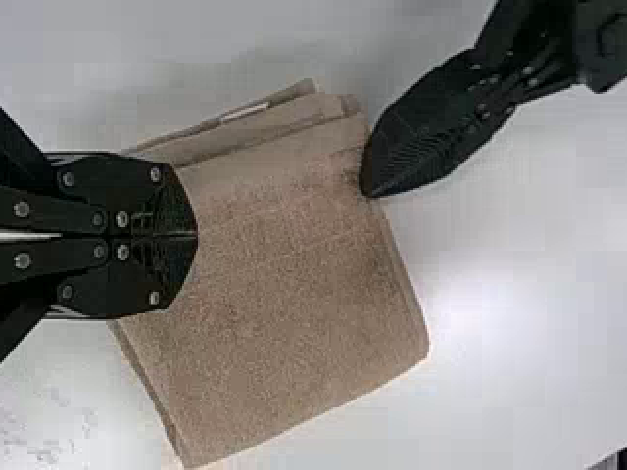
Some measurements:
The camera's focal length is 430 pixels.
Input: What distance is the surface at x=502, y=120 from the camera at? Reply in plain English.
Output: The camera sees the surface at x=502, y=120 at a depth of 9.5 in.
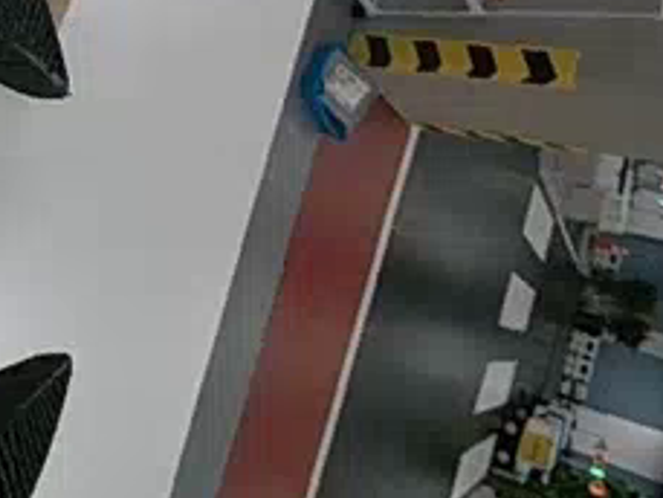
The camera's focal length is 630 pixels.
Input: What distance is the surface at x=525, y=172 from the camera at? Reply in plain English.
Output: The camera sees the surface at x=525, y=172 at a depth of 228.2 in.
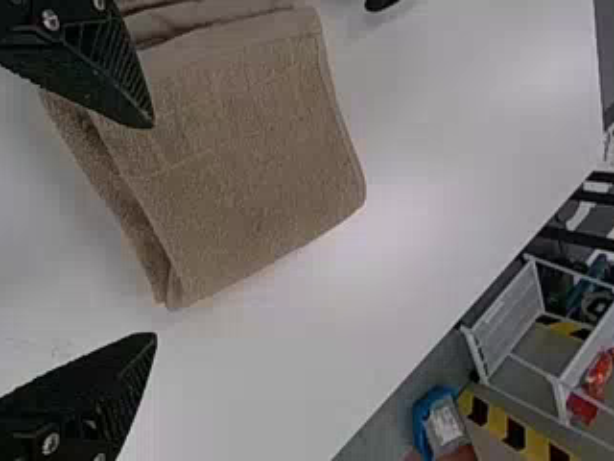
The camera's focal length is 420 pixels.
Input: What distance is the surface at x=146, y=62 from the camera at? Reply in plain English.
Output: The camera sees the surface at x=146, y=62 at a depth of 9.2 in.
